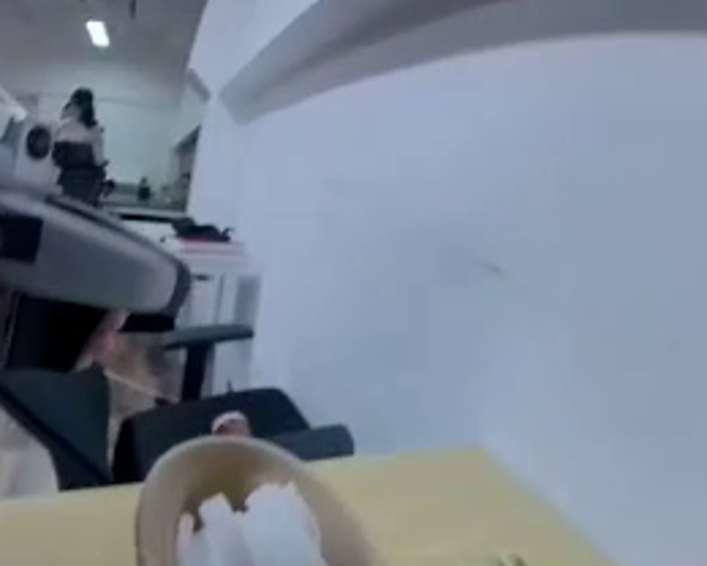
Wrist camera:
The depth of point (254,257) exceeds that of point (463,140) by 97 cm.
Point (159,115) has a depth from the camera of 396 cm.
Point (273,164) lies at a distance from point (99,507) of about 139 cm.
